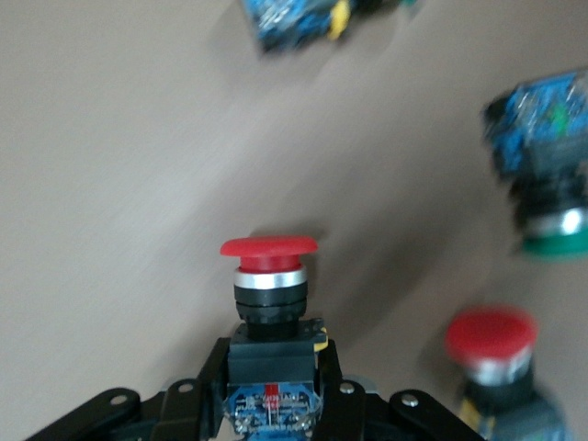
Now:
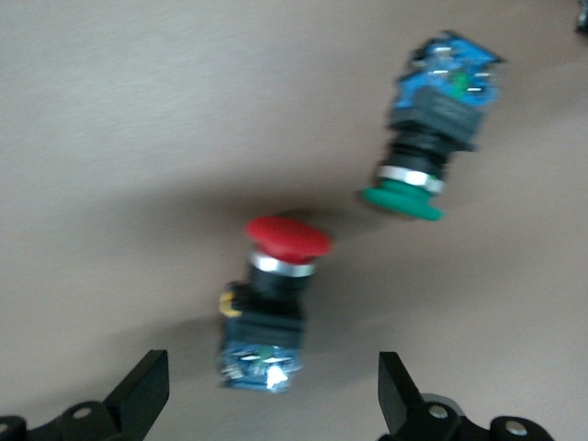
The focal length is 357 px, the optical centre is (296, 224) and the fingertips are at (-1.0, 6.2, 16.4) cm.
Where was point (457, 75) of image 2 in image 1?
[551, 113]
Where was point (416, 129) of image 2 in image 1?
[545, 180]
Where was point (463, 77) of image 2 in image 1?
[559, 111]
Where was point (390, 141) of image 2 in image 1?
[523, 206]
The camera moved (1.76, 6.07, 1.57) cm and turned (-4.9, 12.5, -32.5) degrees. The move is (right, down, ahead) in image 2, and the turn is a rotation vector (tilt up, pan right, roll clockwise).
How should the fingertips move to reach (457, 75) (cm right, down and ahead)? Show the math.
In image 1: (551, 113)
Lens distortion: small
Corrected for the turn = (551, 113) rotated by (4.9, -12.5, 32.5) degrees = (477, 215)
Disparity in y = 215 - 75 = 140 px
Pixels from centre = 215 - 224 = -9 px
Depth = (focal length × move down - pixels from centre × move ahead) / disparity = (357 × 6.07 - (-9) × 1.57) / 140 = (2166.99 - (-14.13)) / 140 = 2181.12 / 140 = 15.6 cm
Right of the camera = (x - centre x) × depth / focal length = (457 - 296) × 15.6 / 357 = 7.0 cm
Down from the camera = (y - centre y) × depth / focal length = (75 - 224) × 15.6 / 357 = -6.5 cm
From the fingertips = (right, down, depth) - fingertips = (7.0, -6.5, 15.6) - (-1.0, 6.2, 16.4) = (8.0, -12.7, -0.8) cm
Between the fingers? no
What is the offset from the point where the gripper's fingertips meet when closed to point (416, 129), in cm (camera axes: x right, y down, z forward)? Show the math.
In image 1: (545, 180)
Lens distortion: small
Corrected for the turn = (545, 180) rotated by (4.9, -12.5, 32.5) degrees = (441, 262)
Disparity in y = 262 - 129 = 133 px
Pixels from centre = 262 - 224 = 38 px
Depth = (focal length × move down - pixels from centre × move ahead) / disparity = (357 × 6.07 - 38 × 1.57) / 133 = (2166.99 - 59.66) / 133 = 2107.33 / 133 = 15.8 cm
Right of the camera = (x - centre x) × depth / focal length = (416 - 296) × 15.8 / 357 = 5.3 cm
Down from the camera = (y - centre y) × depth / focal length = (129 - 224) × 15.8 / 357 = -4.2 cm
From the fingertips = (right, down, depth) - fingertips = (5.3, -4.2, 15.8) - (-1.0, 6.2, 16.4) = (6.3, -10.4, -0.6) cm
Between the fingers? no
